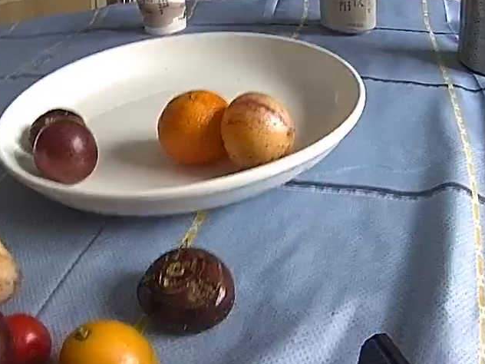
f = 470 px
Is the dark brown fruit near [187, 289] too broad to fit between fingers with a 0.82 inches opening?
Yes.
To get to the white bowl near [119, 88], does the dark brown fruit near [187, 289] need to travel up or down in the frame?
Up.
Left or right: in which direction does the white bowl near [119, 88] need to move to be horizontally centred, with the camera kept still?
Right.
